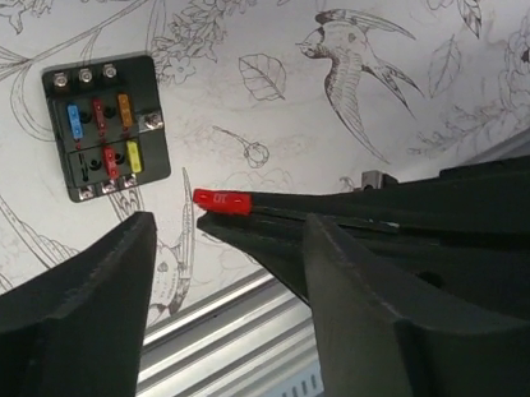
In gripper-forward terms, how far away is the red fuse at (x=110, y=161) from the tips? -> 11.4 centimetres
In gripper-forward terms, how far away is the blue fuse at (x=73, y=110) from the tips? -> 12.5 centimetres
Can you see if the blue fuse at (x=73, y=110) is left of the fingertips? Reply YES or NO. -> YES
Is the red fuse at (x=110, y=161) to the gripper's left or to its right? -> left
